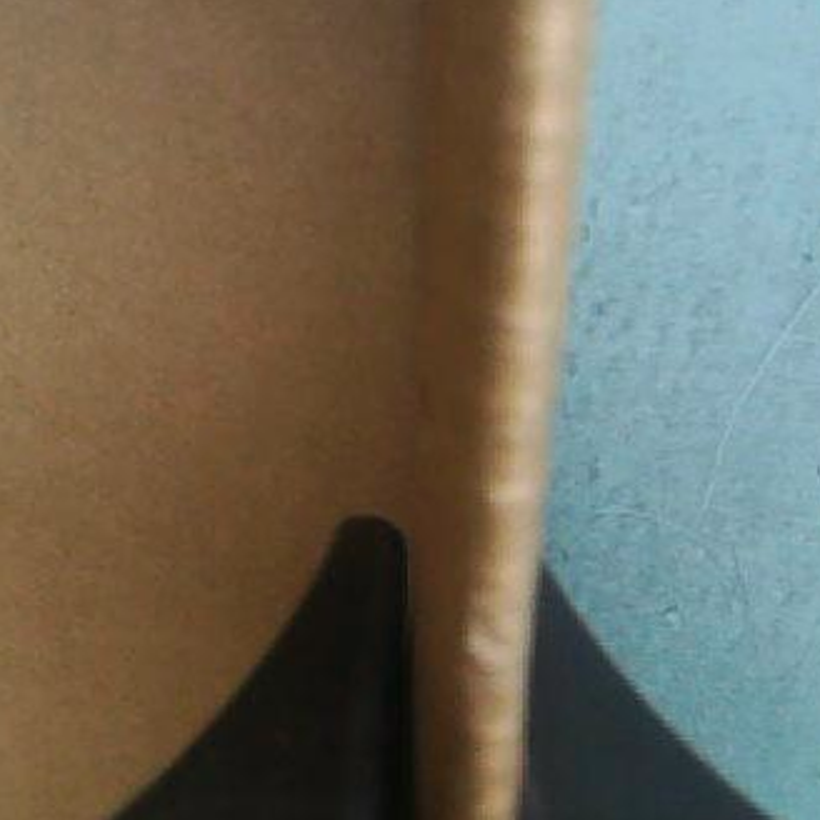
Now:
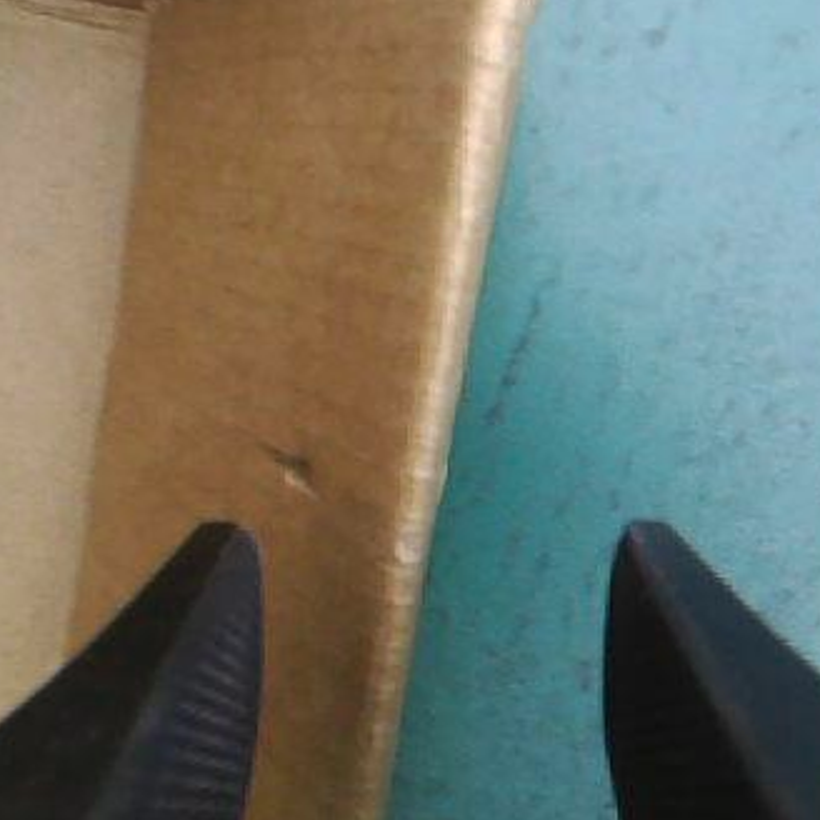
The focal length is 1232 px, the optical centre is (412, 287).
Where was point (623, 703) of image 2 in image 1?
on the gripper
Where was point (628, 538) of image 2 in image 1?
on the gripper
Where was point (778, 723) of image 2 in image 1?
on the gripper
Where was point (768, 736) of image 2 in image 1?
on the gripper
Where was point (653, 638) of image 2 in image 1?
on the gripper
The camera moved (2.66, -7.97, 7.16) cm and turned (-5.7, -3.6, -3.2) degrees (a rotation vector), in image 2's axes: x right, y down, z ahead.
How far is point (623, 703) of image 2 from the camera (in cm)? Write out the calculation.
Match in image 1: it moves with the camera, so can't triangulate
Estimated depth ≈ 11.0 cm
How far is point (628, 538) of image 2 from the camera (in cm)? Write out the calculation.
Match in image 1: it moves with the camera, so can't triangulate
Estimated depth ≈ 11.4 cm
